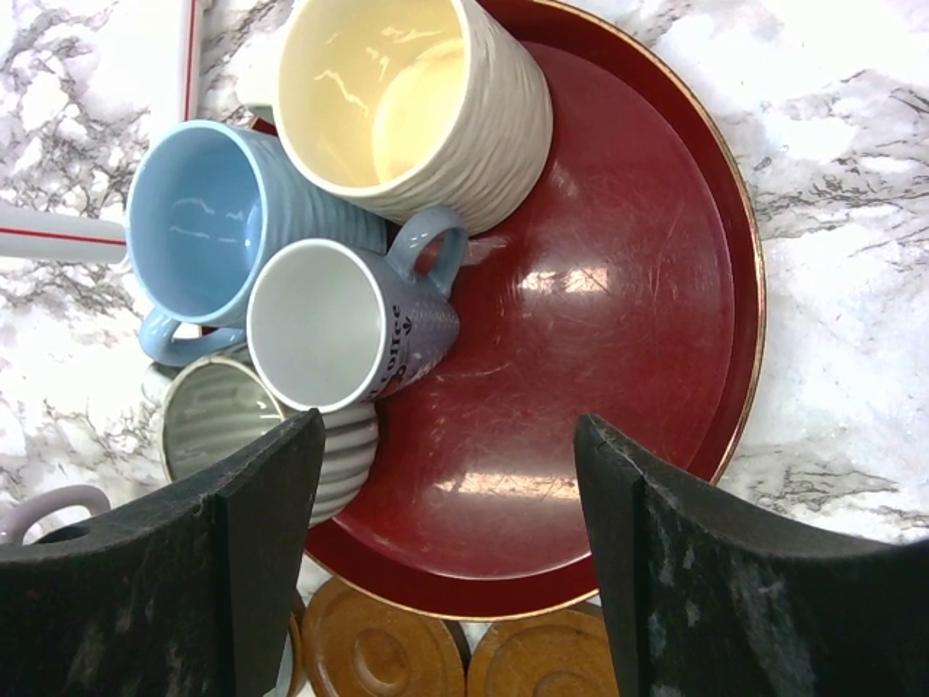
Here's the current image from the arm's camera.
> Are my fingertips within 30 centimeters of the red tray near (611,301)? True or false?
true
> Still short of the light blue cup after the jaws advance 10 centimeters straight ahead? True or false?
true
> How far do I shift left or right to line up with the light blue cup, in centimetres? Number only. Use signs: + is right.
-12.4
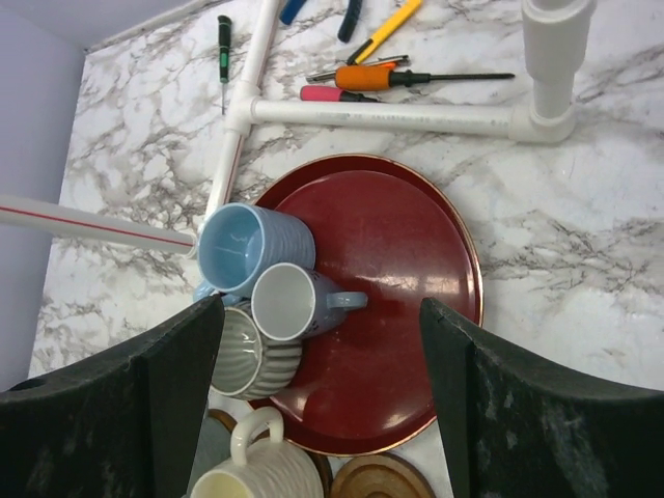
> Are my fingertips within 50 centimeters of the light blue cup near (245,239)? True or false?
true
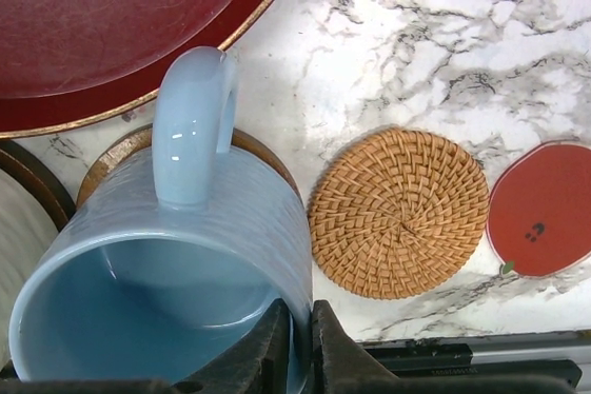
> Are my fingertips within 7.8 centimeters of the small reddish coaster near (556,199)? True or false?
false
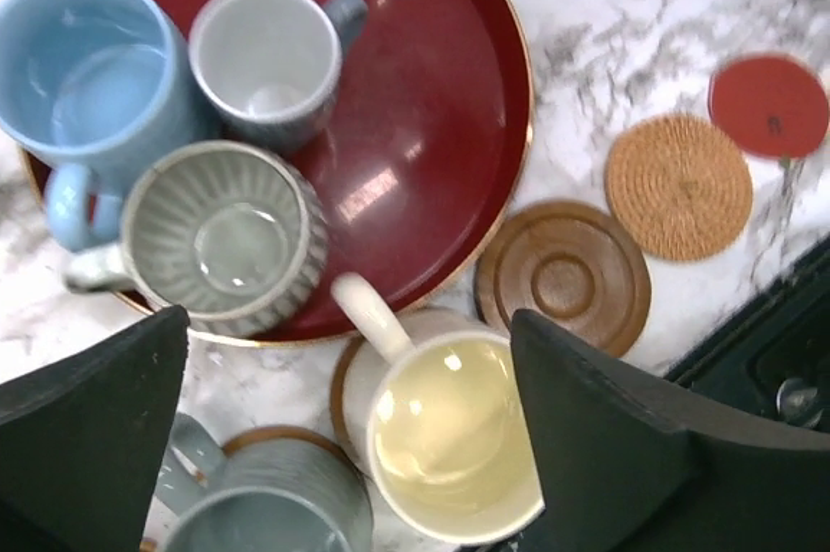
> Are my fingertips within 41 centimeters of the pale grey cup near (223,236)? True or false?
true
